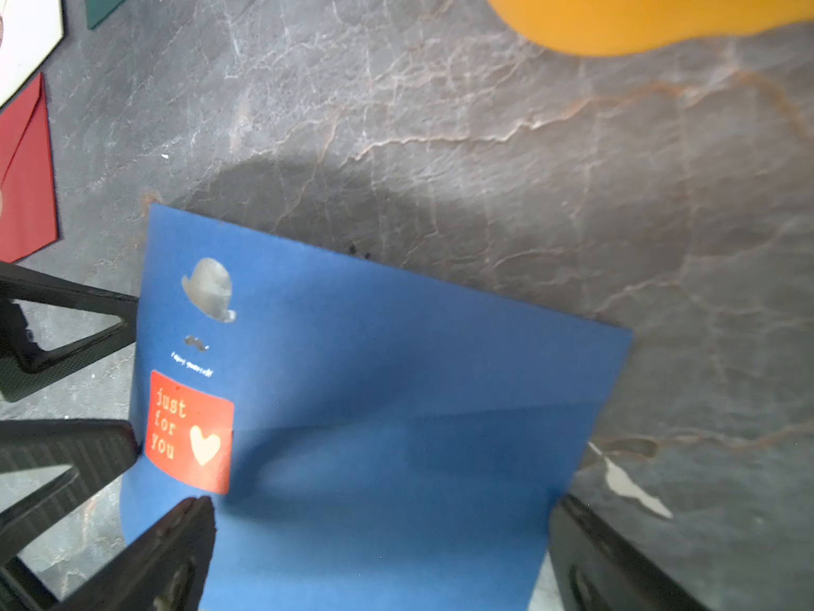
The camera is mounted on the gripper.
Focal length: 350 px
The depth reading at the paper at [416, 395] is 10.7 cm.
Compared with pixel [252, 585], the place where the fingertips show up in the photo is higher.
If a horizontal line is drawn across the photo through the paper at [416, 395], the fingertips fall below it.
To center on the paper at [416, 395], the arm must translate right.
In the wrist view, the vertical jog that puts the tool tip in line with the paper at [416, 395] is 1.9 cm up.
